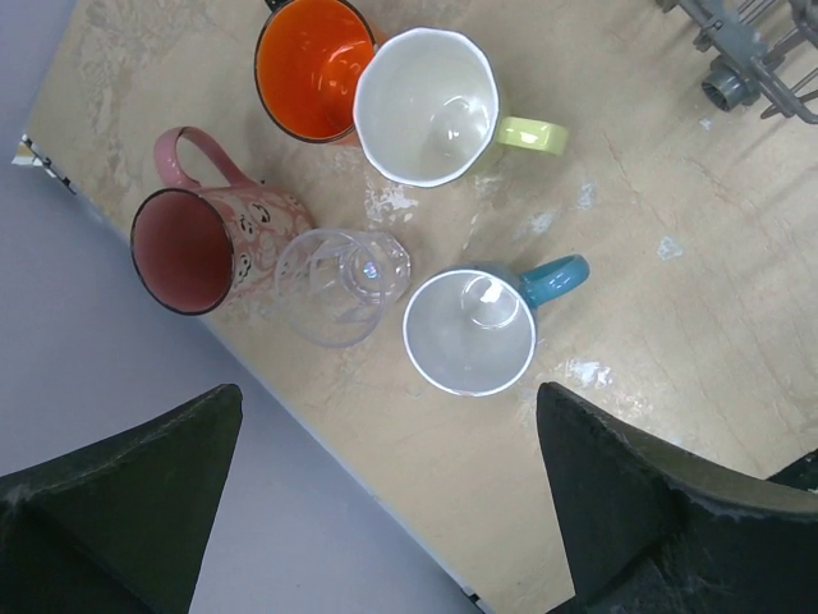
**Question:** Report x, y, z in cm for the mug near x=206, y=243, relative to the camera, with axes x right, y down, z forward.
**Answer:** -16.3, -5.3, 38.7

